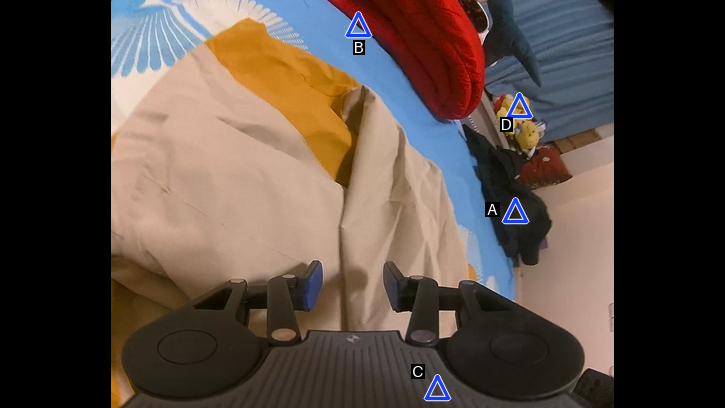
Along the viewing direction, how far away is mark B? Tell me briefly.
Around 467 millimetres.
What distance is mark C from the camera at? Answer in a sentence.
It's about 39 millimetres away.
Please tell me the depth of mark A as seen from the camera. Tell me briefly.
Estimated at 859 millimetres.
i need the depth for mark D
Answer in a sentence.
Mark D sits about 1121 millimetres away.
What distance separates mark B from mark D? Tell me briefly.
Estimated: 1185 millimetres.
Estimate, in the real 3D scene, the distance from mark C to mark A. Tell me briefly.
approx 1041 millimetres
